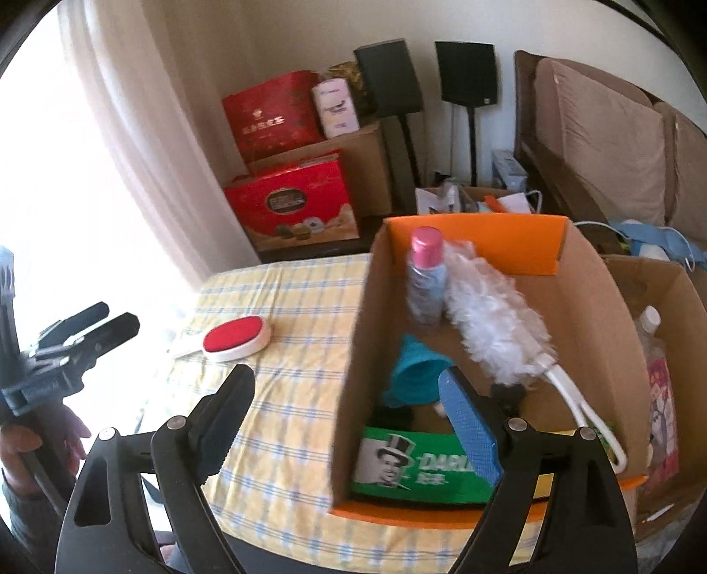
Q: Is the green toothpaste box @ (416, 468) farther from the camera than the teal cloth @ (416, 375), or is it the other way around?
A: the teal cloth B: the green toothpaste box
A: A
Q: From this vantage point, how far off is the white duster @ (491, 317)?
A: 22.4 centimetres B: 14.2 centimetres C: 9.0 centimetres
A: A
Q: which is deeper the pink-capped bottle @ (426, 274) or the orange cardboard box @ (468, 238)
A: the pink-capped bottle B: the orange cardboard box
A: B
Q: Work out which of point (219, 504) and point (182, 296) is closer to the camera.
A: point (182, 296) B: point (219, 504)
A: B
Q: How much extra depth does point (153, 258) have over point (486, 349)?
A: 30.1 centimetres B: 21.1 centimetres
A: B
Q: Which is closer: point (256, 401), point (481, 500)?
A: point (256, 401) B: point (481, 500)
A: B
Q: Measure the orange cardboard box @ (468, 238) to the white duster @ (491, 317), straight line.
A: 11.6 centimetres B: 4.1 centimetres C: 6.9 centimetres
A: A
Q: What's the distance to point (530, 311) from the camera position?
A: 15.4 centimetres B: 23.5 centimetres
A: B
